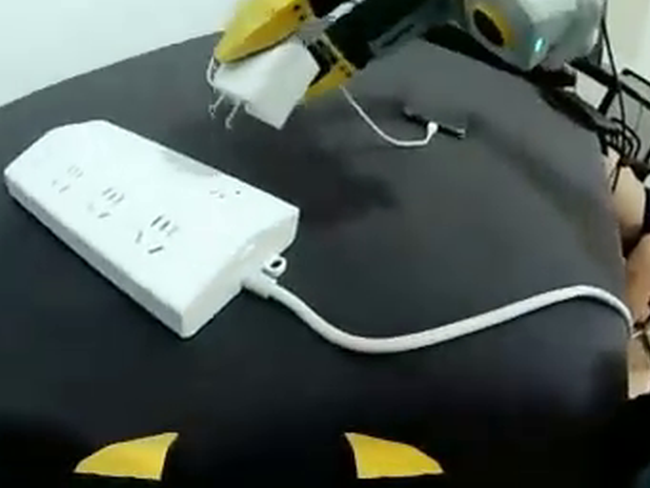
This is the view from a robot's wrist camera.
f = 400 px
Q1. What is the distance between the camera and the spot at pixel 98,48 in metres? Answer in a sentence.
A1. The distance from the camera to the spot at pixel 98,48 is 0.462 m.

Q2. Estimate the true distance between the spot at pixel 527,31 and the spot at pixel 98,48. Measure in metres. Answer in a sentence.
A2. Going straight from the spot at pixel 527,31 to the spot at pixel 98,48 covers 0.548 m.

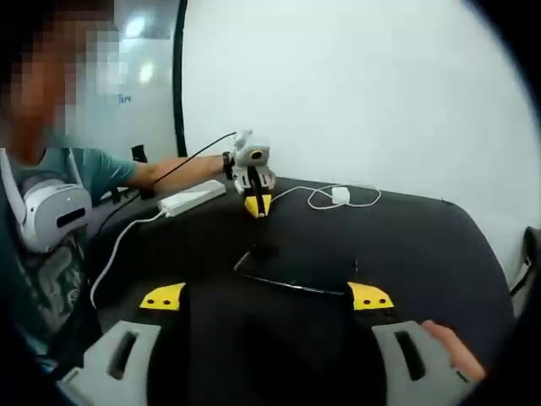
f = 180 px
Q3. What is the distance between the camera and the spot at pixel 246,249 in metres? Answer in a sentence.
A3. The distance from the camera to the spot at pixel 246,249 is 0.283 m.

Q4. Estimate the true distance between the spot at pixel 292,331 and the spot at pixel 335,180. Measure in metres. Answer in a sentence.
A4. Going straight from the spot at pixel 292,331 to the spot at pixel 335,180 covers 0.529 m.

